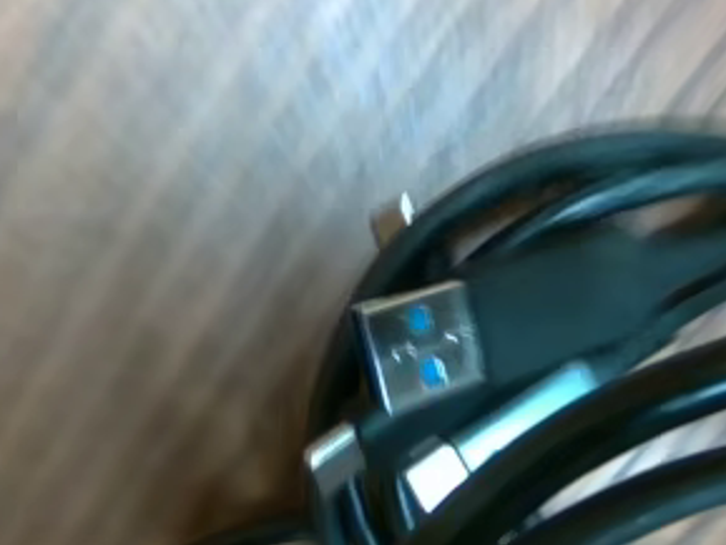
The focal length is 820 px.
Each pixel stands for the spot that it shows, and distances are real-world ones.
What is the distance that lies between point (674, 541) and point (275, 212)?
0.257ft

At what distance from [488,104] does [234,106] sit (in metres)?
0.037

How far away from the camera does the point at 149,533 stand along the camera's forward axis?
124 millimetres

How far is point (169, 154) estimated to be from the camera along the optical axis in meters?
0.123

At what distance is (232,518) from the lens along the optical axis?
0.406ft

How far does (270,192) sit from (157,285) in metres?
0.022

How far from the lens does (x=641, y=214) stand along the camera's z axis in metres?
0.119

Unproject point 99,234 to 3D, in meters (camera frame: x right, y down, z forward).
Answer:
(-0.040, -0.006, 0.123)

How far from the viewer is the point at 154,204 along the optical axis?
123 mm

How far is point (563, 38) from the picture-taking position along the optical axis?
12.2cm

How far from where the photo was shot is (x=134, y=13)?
12.2cm

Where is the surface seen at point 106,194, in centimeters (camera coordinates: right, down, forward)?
(-3.9, -1.2, 12.3)

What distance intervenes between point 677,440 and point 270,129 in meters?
0.076

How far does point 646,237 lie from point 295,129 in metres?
0.053

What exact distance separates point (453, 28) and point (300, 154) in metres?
0.029

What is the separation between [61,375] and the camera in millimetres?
124

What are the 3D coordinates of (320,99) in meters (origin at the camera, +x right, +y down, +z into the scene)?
(-0.006, -0.025, 0.123)

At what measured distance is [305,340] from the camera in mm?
123
